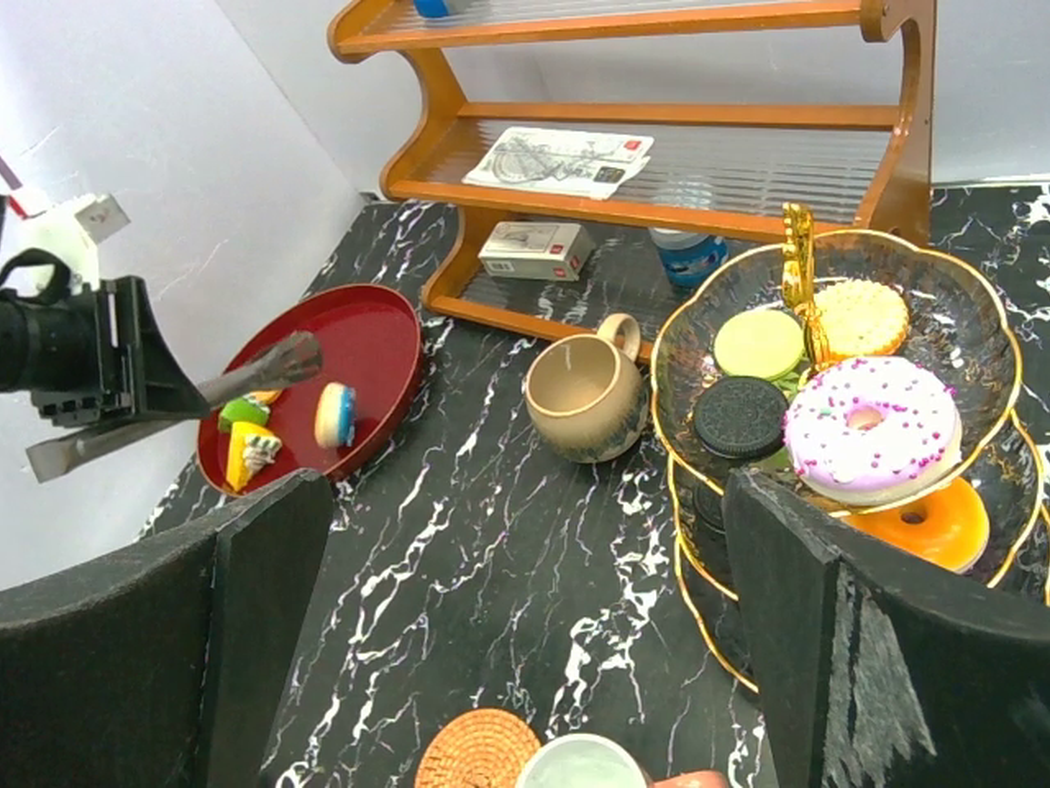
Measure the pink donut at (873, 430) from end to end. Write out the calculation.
Real size ≈ 6.4 cm
Edges: (792, 455), (953, 405)
Size in pixels = sqrt((953 - 792)^2 + (455 - 405)^2) = 169 px
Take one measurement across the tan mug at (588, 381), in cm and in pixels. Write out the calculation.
Real size ≈ 11.0 cm
Edges: (567, 336), (623, 452)
Size in pixels = sqrt((623 - 567)^2 + (452 - 336)^2) = 129 px
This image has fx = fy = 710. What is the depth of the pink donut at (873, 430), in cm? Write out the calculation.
Distance = focal length * real size / size in pixels = 710 * 6.4 / 169 = 26.9 cm
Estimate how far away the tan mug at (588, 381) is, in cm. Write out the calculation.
Distance = focal length * real size / size in pixels = 710 * 11.0 / 129 = 60.5 cm
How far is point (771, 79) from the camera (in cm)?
67.7
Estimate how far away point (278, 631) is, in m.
0.12
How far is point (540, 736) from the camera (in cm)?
51.7
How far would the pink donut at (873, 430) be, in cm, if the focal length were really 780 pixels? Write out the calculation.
Distance = focal length * real size / size in pixels = 780 * 6.4 / 169 = 29.5 cm
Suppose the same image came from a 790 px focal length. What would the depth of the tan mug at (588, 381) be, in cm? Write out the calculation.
Distance = focal length * real size / size in pixels = 790 * 11.0 / 129 = 67.4 cm
